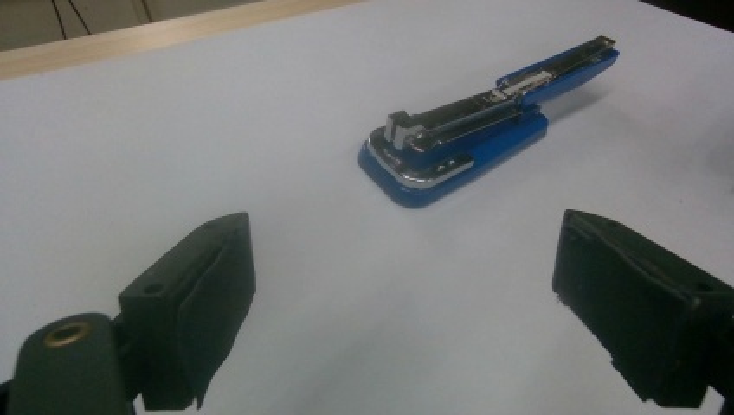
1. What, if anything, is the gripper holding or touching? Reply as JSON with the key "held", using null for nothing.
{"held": null}
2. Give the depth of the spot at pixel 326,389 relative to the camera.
15 cm.
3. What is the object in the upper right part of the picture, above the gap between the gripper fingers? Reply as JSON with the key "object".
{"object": "blue stapler"}
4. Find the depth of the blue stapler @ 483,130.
23 cm.
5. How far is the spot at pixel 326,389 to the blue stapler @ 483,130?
17 cm.
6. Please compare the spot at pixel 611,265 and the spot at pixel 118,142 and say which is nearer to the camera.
The spot at pixel 611,265.
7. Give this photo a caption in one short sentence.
A blue stapler lies opened out on a white surface in front of a robot gripper's two dark fingers.
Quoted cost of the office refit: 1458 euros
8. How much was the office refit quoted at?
1458 euros
